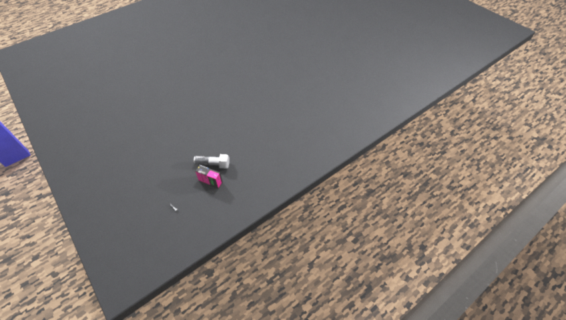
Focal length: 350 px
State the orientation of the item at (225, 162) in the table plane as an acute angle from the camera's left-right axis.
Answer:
Roughly 5 deg.
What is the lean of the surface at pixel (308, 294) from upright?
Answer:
Roughly 90 deg.
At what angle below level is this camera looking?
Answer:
Roughly 53 deg.
